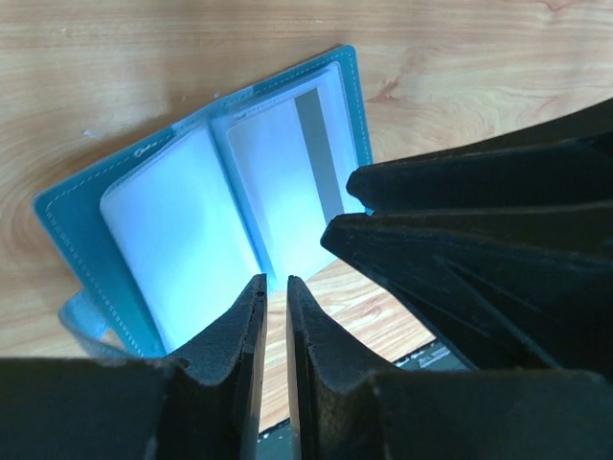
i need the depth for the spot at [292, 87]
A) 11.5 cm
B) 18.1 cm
B) 18.1 cm
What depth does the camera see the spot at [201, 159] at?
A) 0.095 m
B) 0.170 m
B) 0.170 m
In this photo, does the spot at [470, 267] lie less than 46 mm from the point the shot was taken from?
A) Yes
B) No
B) No
